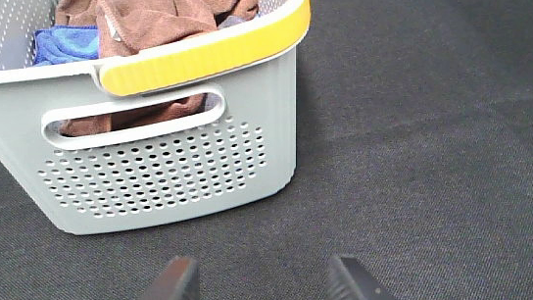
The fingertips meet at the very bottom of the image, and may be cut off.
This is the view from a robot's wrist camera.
left or right for the grey perforated basket at (x=159, y=161)
Reply in plain English.
Answer: Pretty sure it's left.
Distance the end effector must still advance to come level with the blue cloth at (x=64, y=44) (mm)? Reply in plain English.
Answer: Approximately 404 millimeters.
How much farther forward along the tool axis is the grey perforated basket at (x=159, y=161) than the fingertips (mm)? Reply in plain English.
Answer: Roughly 238 millimeters ahead of the tips.
tcp to the towel at (x=149, y=5) along the approach axis, how far
(Unit: mm) Reply in plain English.
Answer: 432 millimeters or so.
Before approaching the blue cloth at (x=64, y=44), how far must I move horizontally and vertically to be lined up (mm)? Reply in plain English.
Answer: 192 millimeters left and 11 millimeters up.
